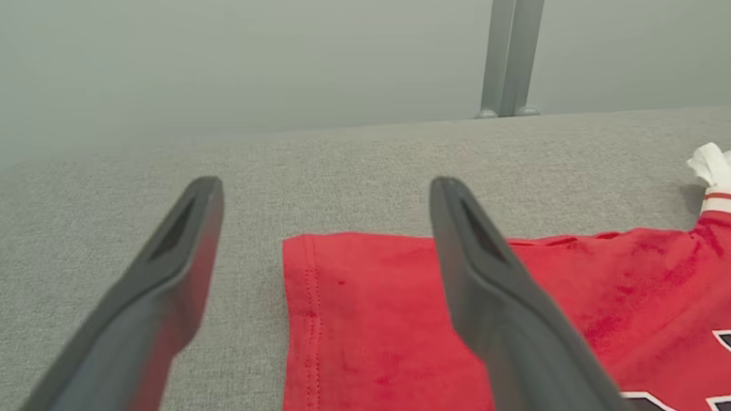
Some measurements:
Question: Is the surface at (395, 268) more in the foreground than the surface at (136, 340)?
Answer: No

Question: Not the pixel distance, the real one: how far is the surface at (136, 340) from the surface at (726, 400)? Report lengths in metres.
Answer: 0.272

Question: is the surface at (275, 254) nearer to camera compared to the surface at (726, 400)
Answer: No

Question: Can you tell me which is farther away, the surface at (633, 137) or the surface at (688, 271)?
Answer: surface at (633, 137)

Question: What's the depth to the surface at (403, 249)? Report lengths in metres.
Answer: 0.297

